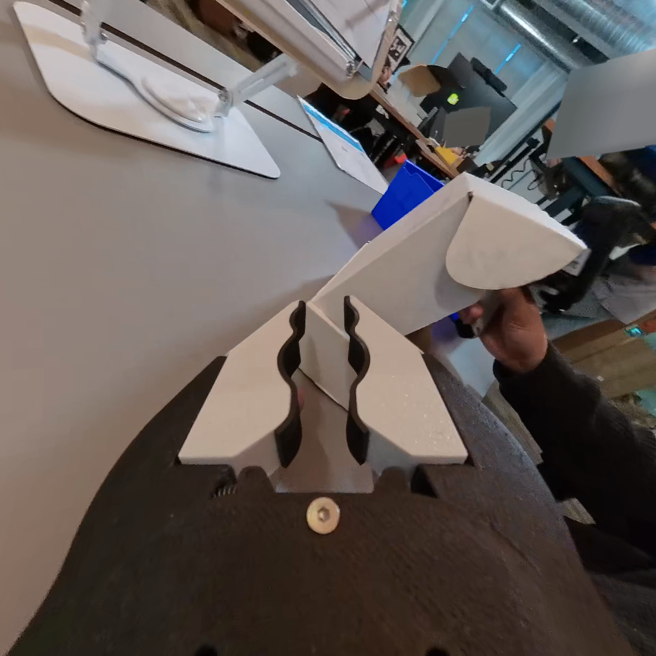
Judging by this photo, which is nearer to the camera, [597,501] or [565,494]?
[597,501]

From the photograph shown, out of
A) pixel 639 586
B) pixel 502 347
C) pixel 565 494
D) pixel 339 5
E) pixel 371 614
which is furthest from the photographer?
pixel 565 494

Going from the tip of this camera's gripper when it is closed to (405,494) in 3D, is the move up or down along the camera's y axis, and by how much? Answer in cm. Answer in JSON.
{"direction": "down", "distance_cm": 4.9}

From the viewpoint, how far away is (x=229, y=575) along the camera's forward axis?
0.141 feet

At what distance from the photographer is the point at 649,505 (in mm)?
322

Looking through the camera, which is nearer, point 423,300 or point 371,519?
point 371,519

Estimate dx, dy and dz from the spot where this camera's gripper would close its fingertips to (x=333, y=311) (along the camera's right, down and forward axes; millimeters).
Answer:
(4, 4, 23)

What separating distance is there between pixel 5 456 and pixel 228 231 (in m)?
0.20

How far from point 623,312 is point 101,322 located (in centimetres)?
223.6

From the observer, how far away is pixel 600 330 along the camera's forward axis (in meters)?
2.15

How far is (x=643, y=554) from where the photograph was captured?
0.27 m

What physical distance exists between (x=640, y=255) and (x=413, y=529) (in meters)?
2.00

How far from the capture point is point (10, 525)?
0.10 meters

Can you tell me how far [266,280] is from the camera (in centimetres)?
24.6

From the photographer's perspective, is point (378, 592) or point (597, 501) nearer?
point (378, 592)

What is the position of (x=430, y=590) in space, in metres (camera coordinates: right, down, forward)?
(0.016, 0.040, 0.042)

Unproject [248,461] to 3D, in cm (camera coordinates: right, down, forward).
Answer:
(-1.9, 3.1, 6.4)

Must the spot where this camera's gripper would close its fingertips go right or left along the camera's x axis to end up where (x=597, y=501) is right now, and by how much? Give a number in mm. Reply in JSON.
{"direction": "right", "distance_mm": 354}

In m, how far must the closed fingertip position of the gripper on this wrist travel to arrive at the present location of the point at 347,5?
0.29

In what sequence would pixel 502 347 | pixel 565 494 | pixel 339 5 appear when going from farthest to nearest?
pixel 565 494 → pixel 502 347 → pixel 339 5

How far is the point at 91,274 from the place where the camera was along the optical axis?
15.8cm

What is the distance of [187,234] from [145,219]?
0.094 ft

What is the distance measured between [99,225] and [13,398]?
11.7 cm

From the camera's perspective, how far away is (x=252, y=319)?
8.31 inches

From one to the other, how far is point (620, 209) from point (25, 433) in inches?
18.19

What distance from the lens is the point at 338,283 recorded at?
6.51 inches

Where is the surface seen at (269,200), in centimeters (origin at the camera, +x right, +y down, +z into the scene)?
(-6.9, -15.1, 32.6)
